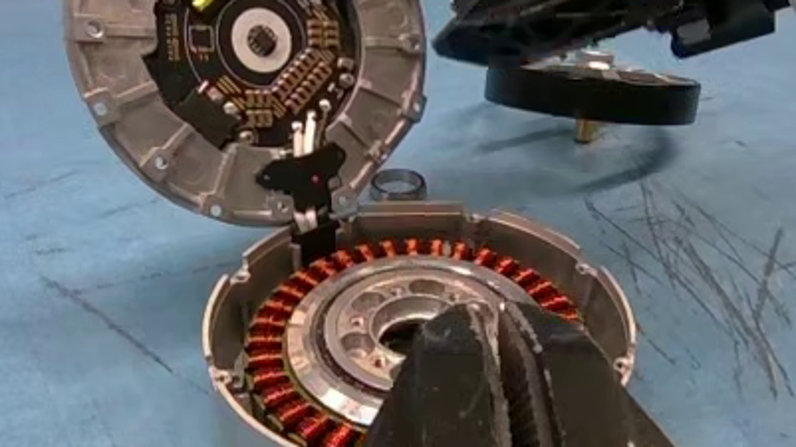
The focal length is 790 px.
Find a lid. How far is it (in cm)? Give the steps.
Pixel: (247, 22)
Edges: (66, 31), (423, 31)
Size in pixels = 423 - 66 = 357 px
Real size: about 9.1 cm
Depth = focal length * real size / size in pixels = 790 * 9.1 / 357 = 20.1 cm
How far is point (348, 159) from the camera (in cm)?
20.6
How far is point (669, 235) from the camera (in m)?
0.273
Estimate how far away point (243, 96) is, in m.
0.193
